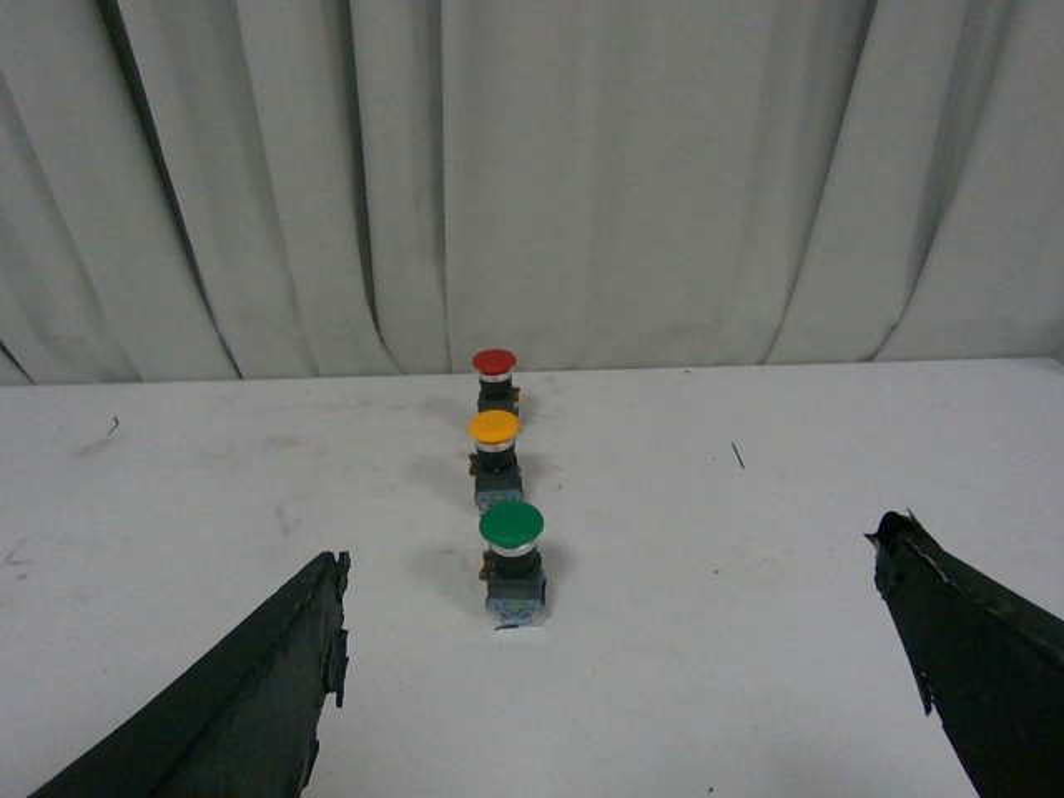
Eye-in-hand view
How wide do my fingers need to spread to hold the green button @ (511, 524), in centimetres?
Around 3.7 centimetres across.

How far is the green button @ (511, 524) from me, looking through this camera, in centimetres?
Depth: 38.2 centimetres.

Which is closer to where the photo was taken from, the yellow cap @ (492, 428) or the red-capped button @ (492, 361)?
The yellow cap is in front.

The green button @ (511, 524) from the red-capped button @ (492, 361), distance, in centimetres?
approx 21.5 centimetres

